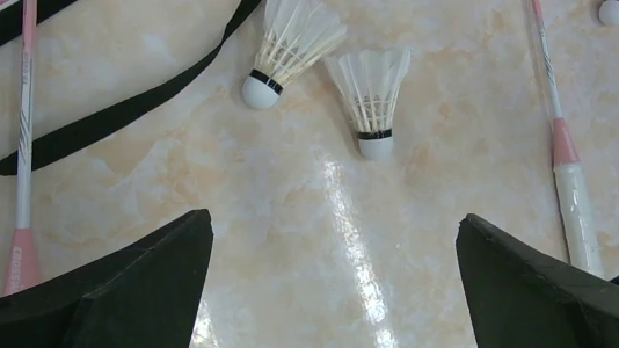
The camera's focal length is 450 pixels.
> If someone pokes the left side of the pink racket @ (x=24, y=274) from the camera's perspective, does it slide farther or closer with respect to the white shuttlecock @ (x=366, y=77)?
closer
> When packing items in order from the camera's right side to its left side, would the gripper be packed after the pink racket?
no
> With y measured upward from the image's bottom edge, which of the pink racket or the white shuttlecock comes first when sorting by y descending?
the white shuttlecock
